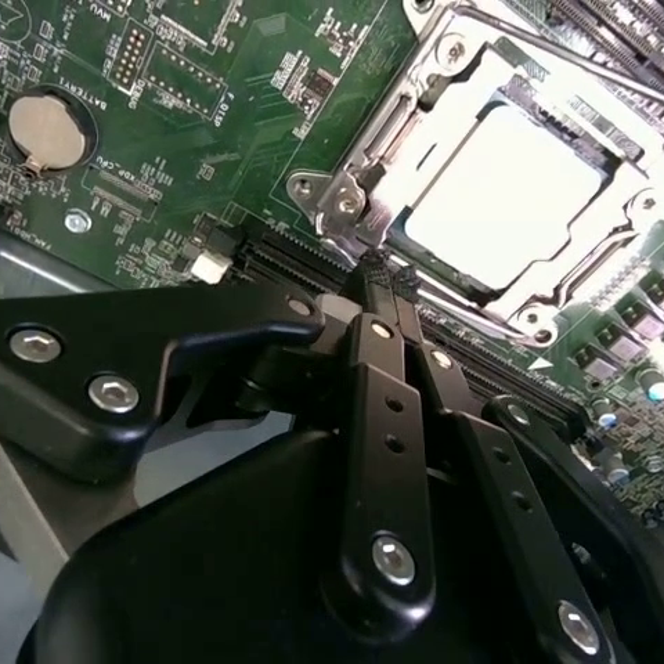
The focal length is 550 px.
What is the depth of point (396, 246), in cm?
16.3
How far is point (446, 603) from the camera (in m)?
0.069
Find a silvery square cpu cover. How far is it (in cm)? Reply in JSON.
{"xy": [371, 172], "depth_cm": 14.9}
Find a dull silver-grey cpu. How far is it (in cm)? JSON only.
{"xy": [502, 194], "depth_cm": 14.9}
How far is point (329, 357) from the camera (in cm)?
11.0
